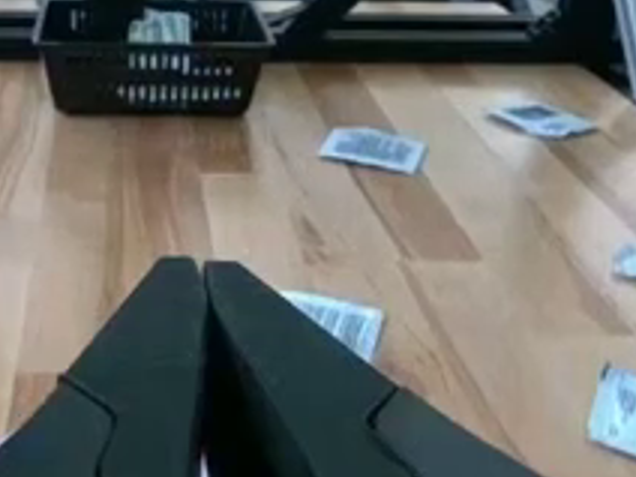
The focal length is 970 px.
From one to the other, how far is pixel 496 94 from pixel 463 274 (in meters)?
0.266

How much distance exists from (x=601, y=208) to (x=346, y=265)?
170mm

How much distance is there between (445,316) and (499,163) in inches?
7.38

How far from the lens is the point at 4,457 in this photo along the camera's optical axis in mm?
63

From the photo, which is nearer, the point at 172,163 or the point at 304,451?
the point at 304,451

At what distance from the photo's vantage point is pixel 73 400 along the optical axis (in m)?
0.071

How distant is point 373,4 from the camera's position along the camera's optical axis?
2.737 feet

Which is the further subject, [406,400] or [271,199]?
[271,199]

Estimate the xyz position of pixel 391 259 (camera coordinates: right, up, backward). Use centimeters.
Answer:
(3.4, -1.0, -49.8)

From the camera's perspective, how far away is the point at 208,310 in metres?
0.092

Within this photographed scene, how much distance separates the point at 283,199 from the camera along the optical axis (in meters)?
0.543

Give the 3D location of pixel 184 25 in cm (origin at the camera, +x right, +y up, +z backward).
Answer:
(-9.6, 15.2, -68.4)

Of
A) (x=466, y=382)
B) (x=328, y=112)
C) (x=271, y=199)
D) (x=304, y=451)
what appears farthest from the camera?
(x=328, y=112)

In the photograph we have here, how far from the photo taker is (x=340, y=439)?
7.0 cm

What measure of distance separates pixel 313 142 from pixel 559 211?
15.0 centimetres

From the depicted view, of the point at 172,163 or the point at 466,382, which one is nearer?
the point at 466,382

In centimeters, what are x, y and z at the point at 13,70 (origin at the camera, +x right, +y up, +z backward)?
(-22.3, 12.3, -68.4)

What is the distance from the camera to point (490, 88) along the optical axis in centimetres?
73.7

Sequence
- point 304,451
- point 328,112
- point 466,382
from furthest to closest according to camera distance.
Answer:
1. point 328,112
2. point 466,382
3. point 304,451

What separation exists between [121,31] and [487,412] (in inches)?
16.09

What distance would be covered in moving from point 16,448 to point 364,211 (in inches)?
18.94

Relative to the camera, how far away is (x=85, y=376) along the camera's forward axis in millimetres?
76

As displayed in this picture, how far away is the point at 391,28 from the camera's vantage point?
79.0cm
